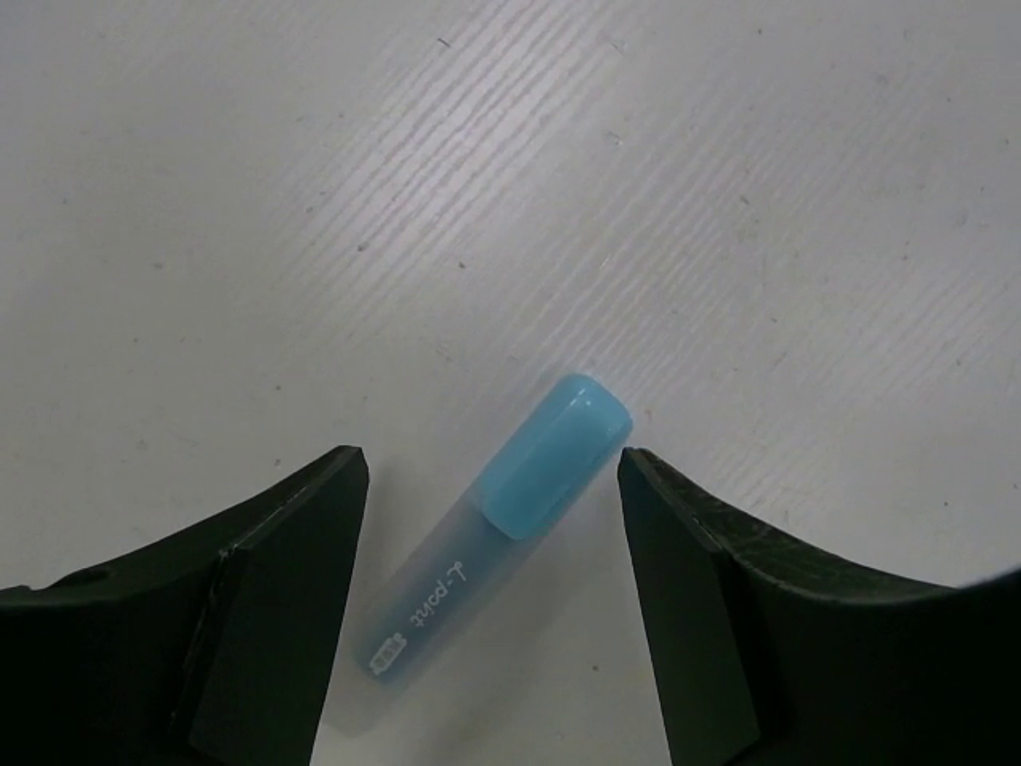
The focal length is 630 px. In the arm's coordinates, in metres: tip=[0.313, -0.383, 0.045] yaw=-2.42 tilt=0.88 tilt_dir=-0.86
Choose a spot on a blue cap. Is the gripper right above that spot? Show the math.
Blue cap: pixel (579, 426)
Spot straight below the gripper: (492, 452)
Offset right in the image ≈ 0.022 m
Offset up in the image ≈ 0.007 m
Image right, in the arm's axes = (cos(yaw), sin(yaw)) = (cos(-2.42), sin(-2.42)) = (-0.751, -0.661)
Image up, in the arm's axes = (-sin(yaw), cos(yaw)) = (0.661, -0.751)
Move = offset right × image right + offset up × image up = 0.022 × (-0.751, -0.661) + 0.007 × (0.661, -0.751) = (-0.012, -0.020) m
Goal = tip + move = (0.313, -0.383) + (-0.012, -0.020) = (0.301, -0.403) m
Distance to move = √((-0.012)² + (-0.020)²) = 0.023 m
Lined up (within 0.02 m)? 0.023 ≥ 0.02, so no
